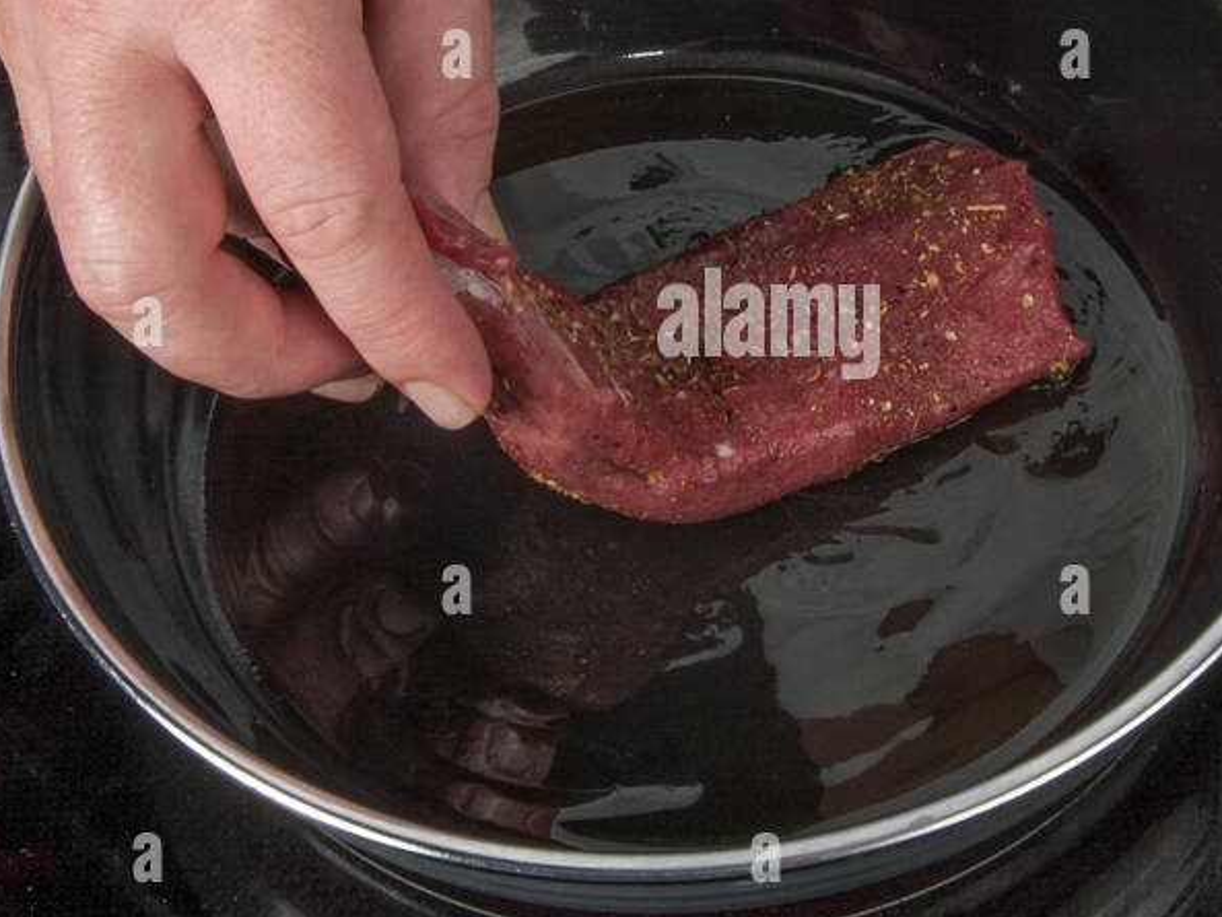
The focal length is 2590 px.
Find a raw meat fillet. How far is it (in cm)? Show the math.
Pixel: (765, 400)
Endpoints: (491, 404), (1054, 270)
Apparent size = sqrt((1054 - 491)^2 + (404 - 270)^2) = 579 px
True size ≈ 12.0 cm
Distance from the camera = focal length * true size / apparent size = 2590 * 12.0 / 579 = 53.7 cm
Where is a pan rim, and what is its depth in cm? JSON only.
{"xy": [856, 837], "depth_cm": 43.5}
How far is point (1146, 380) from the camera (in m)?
0.55
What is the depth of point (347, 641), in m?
0.52
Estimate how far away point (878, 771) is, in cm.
50.0
